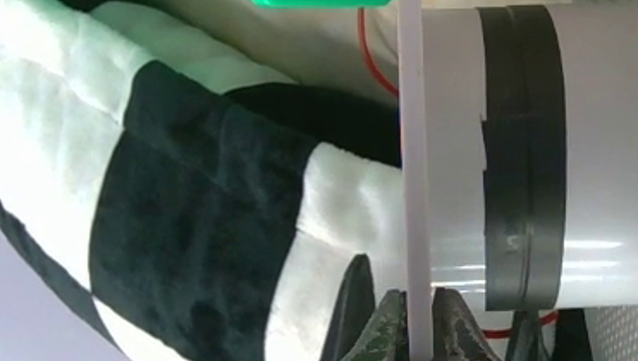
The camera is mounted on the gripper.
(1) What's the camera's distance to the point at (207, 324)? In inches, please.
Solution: 16.3 inches from the camera.
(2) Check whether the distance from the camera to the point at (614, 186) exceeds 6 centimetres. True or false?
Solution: True.
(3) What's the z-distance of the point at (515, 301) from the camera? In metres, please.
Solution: I'd say 0.180 metres.
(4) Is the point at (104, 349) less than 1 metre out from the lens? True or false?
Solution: True.
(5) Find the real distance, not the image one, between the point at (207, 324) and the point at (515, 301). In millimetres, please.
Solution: 261 millimetres
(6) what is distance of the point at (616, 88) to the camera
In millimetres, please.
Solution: 155 millimetres.
